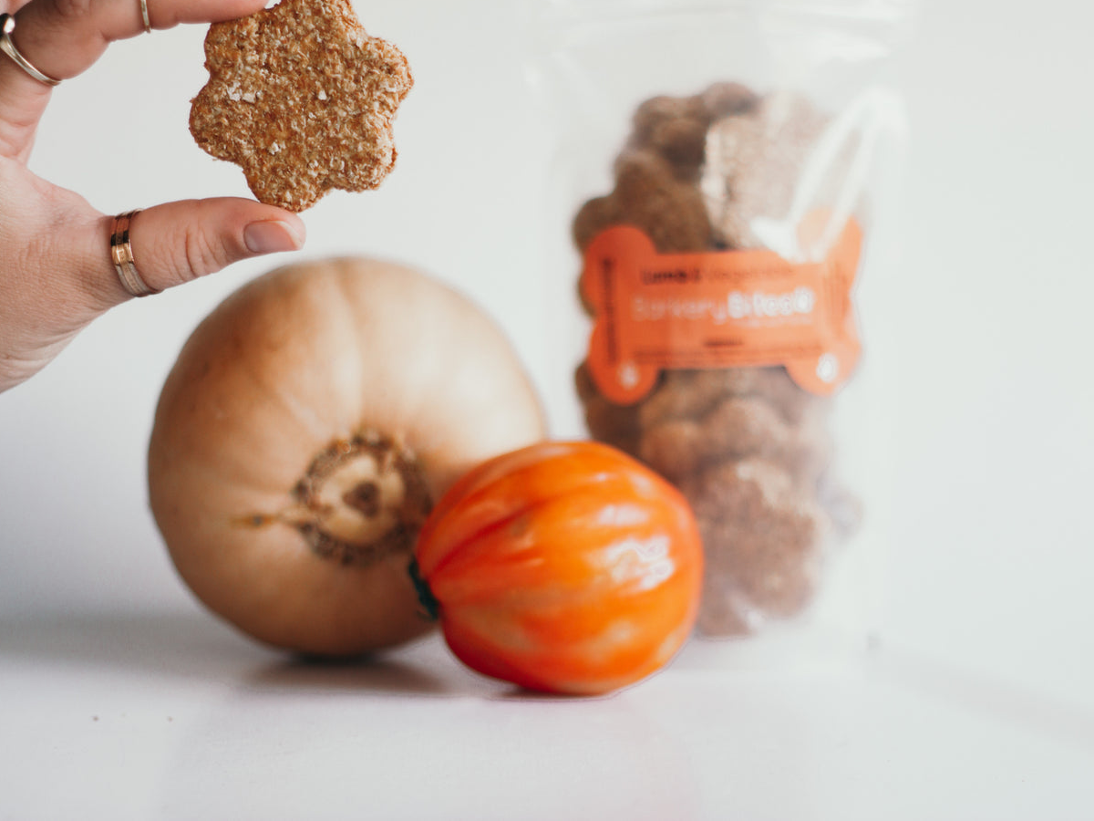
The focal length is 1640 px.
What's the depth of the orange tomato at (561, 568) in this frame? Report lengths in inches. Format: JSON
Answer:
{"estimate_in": 16.1}
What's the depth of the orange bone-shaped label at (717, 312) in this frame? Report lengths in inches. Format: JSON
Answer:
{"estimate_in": 18.7}
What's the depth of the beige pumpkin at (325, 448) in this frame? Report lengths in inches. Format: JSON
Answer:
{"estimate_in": 17.4}
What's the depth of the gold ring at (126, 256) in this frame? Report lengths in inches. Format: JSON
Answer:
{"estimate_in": 15.9}
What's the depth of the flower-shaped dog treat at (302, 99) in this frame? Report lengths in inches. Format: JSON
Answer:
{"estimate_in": 15.9}
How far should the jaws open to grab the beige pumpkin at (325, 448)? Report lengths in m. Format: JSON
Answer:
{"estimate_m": 0.108}
